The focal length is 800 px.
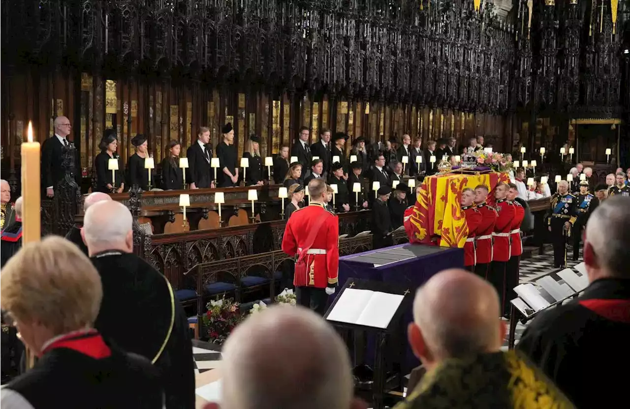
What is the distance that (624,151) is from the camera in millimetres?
26859

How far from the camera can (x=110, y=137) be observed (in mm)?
11484

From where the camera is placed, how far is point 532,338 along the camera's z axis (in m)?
2.83

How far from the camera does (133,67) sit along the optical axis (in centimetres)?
1329

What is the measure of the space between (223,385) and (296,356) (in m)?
0.16

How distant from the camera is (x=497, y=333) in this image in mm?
2205

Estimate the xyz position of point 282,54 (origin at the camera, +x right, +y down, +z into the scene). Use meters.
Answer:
(-0.65, -2.97, 15.80)

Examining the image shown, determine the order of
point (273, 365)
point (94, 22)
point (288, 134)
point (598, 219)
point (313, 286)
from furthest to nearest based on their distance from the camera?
1. point (288, 134)
2. point (94, 22)
3. point (313, 286)
4. point (598, 219)
5. point (273, 365)

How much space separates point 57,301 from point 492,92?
24.5 meters

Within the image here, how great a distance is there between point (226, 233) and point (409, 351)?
3430mm

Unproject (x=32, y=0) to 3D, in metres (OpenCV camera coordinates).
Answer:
(-3.97, -2.87, 11.20)

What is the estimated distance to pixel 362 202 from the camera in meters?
14.5

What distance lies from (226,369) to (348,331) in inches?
226

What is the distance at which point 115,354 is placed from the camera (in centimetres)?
224

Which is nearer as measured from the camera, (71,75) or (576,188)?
(71,75)

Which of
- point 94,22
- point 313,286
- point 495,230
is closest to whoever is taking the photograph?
point 313,286

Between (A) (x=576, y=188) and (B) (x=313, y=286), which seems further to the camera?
(A) (x=576, y=188)

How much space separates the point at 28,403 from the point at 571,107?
87.4 ft

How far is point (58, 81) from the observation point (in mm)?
13055

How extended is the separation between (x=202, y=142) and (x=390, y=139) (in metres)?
6.44

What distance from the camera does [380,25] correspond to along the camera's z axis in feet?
62.3

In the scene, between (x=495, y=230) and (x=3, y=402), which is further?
(x=495, y=230)

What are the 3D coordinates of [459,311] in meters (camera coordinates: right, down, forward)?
(0.39, 0.29, 2.15)
